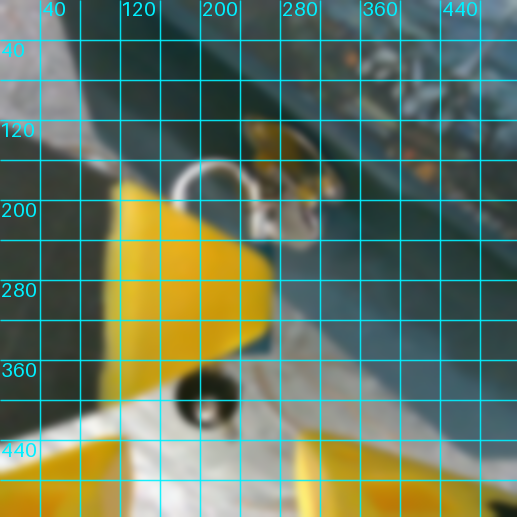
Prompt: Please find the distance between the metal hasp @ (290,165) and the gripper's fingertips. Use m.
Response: 0.06

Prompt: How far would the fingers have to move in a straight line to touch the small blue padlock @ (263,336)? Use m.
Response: 0.03

